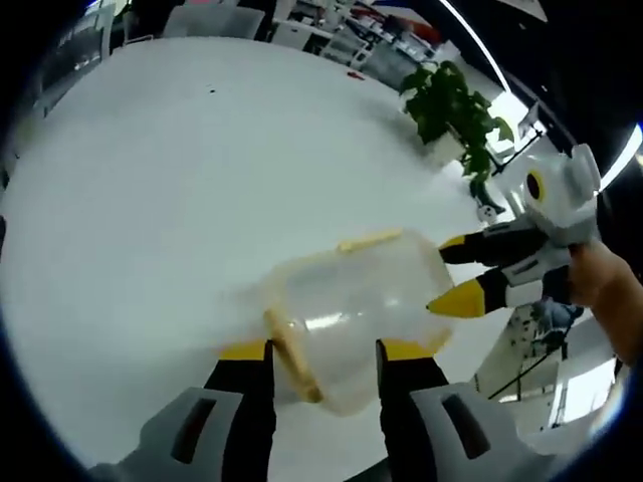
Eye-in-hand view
Tell me the distance from the camera to pixel 450,100. Answer in mm. -> 372 mm
Are the camera and pixel 164,169 less than 140 mm apart? (yes/no) -> no
How far from the camera would you say pixel 485,153 is (mm)? -> 431 mm
Of the two, pixel 248,79 and pixel 298,147, which one is farther back? -> pixel 248,79
At what distance from the camera does pixel 319,178 appear (mm)? -> 288 mm
